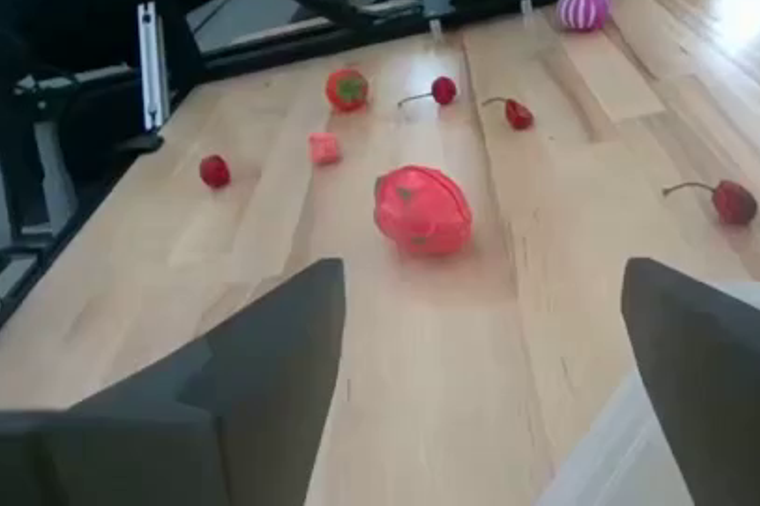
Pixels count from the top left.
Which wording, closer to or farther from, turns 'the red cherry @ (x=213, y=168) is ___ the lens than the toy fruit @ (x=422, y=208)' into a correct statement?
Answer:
farther from
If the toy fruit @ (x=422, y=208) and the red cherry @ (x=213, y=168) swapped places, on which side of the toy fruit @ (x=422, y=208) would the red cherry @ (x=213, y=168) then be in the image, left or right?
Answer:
right
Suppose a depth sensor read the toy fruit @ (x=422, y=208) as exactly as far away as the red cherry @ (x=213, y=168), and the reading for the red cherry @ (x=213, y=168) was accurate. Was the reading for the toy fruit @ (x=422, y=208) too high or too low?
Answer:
too high
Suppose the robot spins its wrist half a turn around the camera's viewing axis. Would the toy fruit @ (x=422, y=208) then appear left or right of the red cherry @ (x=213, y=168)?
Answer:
left
